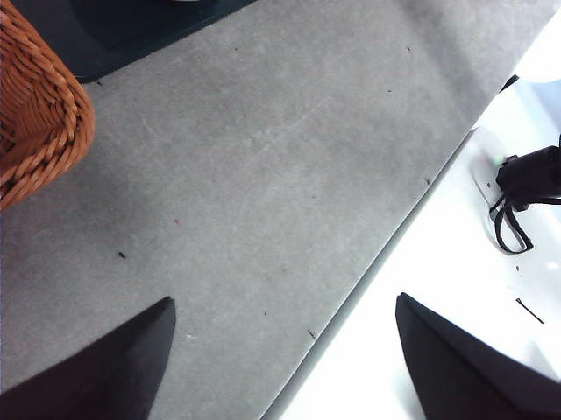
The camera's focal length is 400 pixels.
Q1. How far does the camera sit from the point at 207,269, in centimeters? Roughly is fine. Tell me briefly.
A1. The point at 207,269 lies at roughly 29 cm from the camera.

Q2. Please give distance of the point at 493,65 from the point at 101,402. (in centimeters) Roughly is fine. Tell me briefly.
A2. Between the point at 493,65 and the point at 101,402, the distance is 63 cm.

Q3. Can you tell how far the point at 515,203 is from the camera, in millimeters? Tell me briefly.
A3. The distance from the camera to the point at 515,203 is 488 mm.

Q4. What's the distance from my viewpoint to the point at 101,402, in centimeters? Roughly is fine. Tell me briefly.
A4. The distance between the lens and the point at 101,402 is 8 cm.

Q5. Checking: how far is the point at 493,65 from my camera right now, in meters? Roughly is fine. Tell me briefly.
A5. The estimated depth of the point at 493,65 from the camera is 0.56 m.

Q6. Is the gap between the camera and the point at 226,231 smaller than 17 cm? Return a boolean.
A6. False

